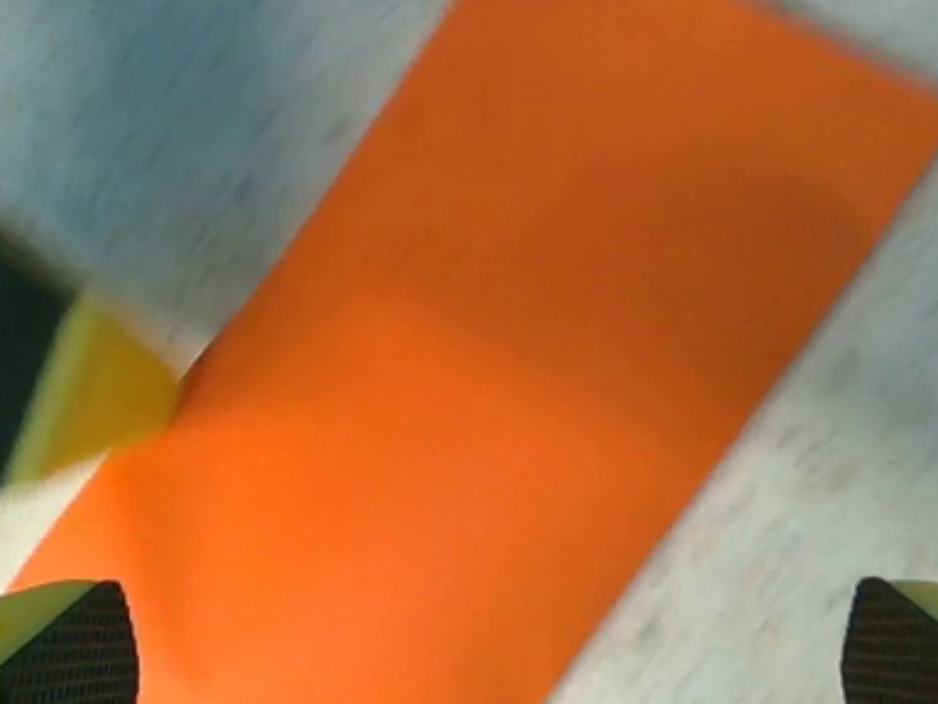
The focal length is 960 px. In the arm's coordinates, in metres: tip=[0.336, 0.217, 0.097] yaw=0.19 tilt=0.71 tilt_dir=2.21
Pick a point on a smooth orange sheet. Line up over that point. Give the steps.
Smooth orange sheet: at (626, 179)
Going straight down, the gripper lands at: (661, 535)
Error right in the picture: about -0.004 m
Error up in the picture: about 0.068 m
Picture right, in the arm's axes = (cos(yaw), sin(yaw)) = (cos(0.19), sin(0.19)) = (0.982, 0.189)
Picture up, in the arm's axes = (-sin(yaw), cos(yaw)) = (-0.189, 0.982)
Move = error right * picture right + error up * picture up = -0.004 * (0.982, 0.189) + 0.068 * (-0.189, 0.982) = (-0.017, 0.066) m
Target = tip + move = (0.336, 0.217) + (-0.017, 0.066) = (0.319, 0.283) m
Distance to move = sqrt((-0.017)^2 + 0.066^2) = 0.068 m
Lined up before the move (within 0.02 m)? 0.068 >= 0.02, so no
